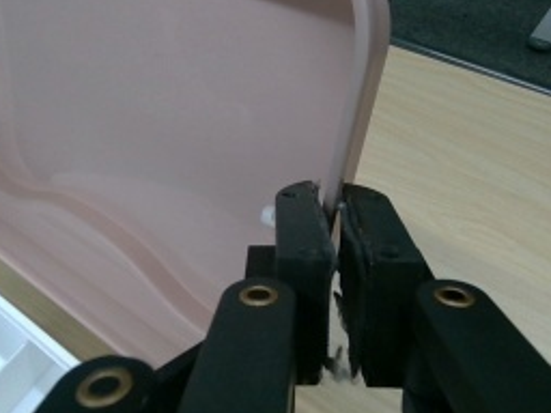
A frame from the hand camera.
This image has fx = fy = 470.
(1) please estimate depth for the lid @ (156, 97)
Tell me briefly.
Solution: The lid @ (156, 97) is at a depth of 7.1 inches.
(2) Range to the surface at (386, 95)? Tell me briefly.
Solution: The depth of the surface at (386, 95) is 16.9 inches.
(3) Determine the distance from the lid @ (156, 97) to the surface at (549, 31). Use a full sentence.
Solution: The real-world distance between the lid @ (156, 97) and the surface at (549, 31) is approximately 61.8 inches.
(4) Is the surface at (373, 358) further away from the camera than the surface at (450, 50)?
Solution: No
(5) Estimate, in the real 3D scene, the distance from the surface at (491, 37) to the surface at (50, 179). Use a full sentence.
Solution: The distance of the surface at (491, 37) from the surface at (50, 179) is about 61.1 inches.
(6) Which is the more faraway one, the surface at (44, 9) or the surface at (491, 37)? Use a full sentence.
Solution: Of the surface at (44, 9) and the surface at (491, 37), the camera is farther from the surface at (491, 37).
